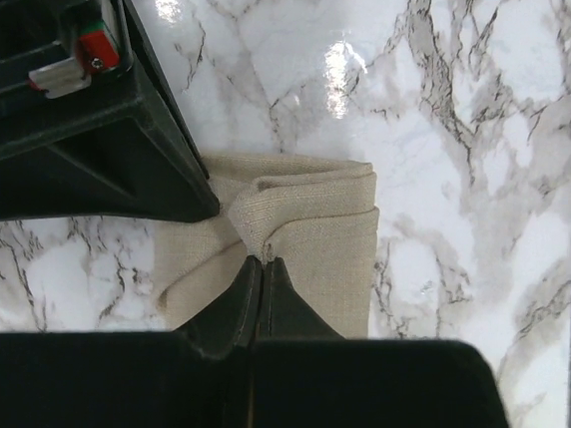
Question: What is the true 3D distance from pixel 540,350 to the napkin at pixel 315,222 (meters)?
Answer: 0.162 m

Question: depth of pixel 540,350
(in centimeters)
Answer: 21.5 cm

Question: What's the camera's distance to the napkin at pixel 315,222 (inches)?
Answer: 6.0 in

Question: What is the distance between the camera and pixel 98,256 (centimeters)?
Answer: 17.5 cm

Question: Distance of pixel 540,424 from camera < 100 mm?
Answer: no

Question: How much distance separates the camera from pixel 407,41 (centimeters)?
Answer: 18.5 cm

